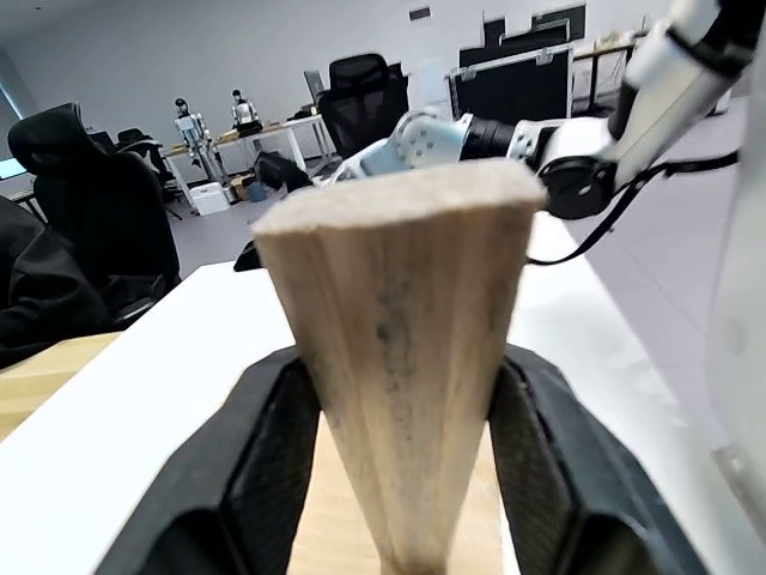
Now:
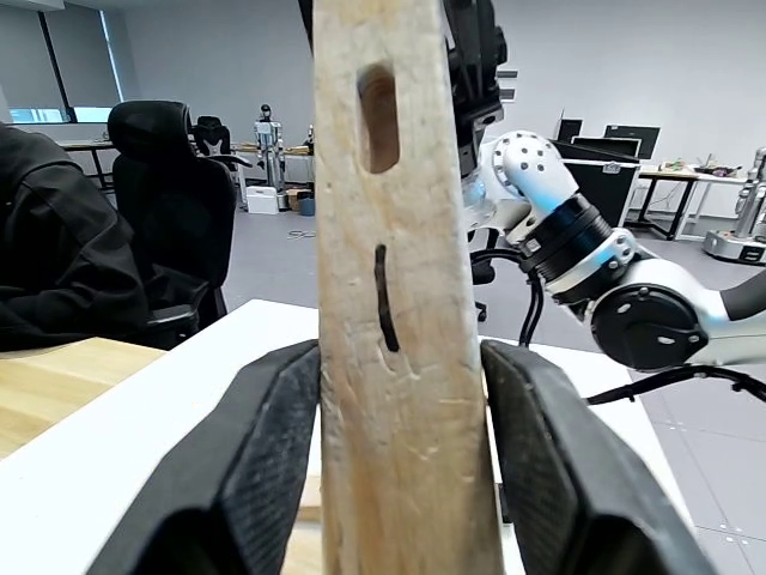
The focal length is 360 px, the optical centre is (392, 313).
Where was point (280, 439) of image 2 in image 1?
on the gripper
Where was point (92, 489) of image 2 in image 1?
[77, 445]
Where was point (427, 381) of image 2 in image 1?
moved
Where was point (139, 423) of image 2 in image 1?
[111, 388]
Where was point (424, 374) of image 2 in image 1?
moved
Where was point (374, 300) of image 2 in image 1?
moved
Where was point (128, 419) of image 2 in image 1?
[100, 388]
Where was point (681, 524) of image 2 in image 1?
on the gripper
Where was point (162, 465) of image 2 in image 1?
on the gripper
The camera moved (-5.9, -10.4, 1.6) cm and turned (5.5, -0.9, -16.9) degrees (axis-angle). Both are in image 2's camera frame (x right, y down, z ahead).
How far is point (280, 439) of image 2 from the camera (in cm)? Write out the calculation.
Match in image 1: it moves with the camera, so can't triangulate
Depth ≈ 6.8 cm
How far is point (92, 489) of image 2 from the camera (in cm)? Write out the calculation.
Match in image 1: (77, 445)
Lens distortion: small
Corrected for the turn = (77, 445) rotated by (-5.5, 0.9, 16.9) degrees = (48, 383)
Parallax in y = 383 - 489 = -106 px
Pixels from centre = 383 - 313 = 70 px
Depth = (focal length * move down - pixels from centre * move ahead) / parallax = (360 * (-10.4) - 70 * 1.6) / (-106) = (-3744 - 112) / (-106) = -3856 / (-106) = 36.4 cm
